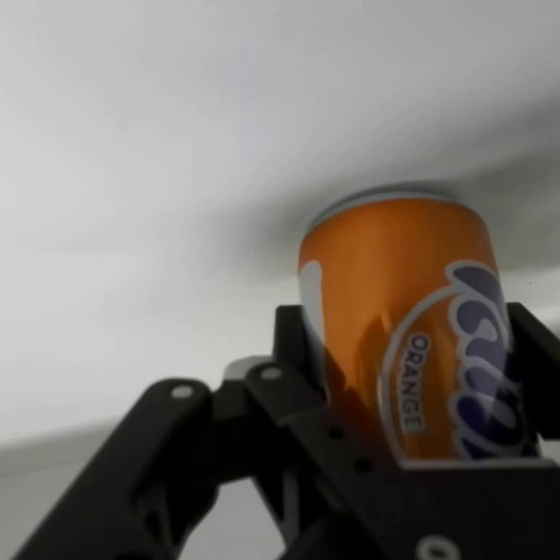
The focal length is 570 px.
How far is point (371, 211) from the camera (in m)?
0.147
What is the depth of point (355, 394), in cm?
13.3
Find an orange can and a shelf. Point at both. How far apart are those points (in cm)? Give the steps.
Orange can: pixel (407, 319), depth ≈ 13.3 cm
Shelf: pixel (27, 218), depth ≈ 14.5 cm
Difference in the image plane ≈ 9.8 cm
Depth difference = 14.5 - 13.3 = 1.2 cm
Straight-line distance = sqrt(difference in the image plane^2 + depth difference^2) = sqrt(9.8^2 + 1.2^2) = 9.9 cm
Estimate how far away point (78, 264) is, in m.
0.167
